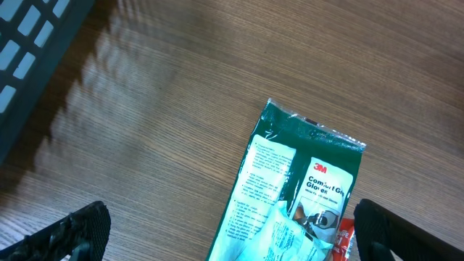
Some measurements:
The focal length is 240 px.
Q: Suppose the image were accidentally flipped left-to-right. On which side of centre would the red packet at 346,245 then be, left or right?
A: left
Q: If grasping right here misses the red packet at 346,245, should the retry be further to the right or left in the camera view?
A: right
